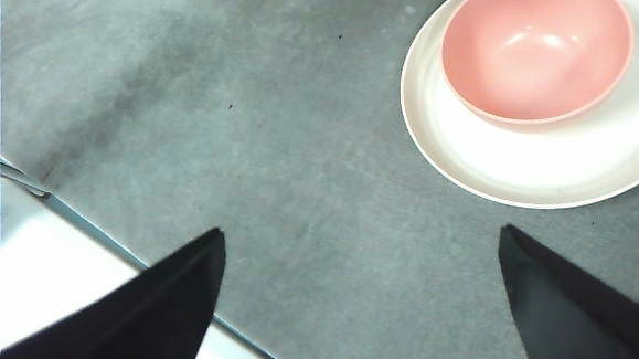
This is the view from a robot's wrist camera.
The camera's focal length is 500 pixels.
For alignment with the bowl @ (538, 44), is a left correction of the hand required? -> Nope.
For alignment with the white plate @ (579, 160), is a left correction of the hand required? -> Nope.
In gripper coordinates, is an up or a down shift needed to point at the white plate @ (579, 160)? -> It's down in the gripper's frame.
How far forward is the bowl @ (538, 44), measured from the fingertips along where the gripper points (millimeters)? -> Around 279 millimeters forward.
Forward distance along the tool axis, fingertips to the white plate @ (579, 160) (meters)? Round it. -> 0.20 meters.
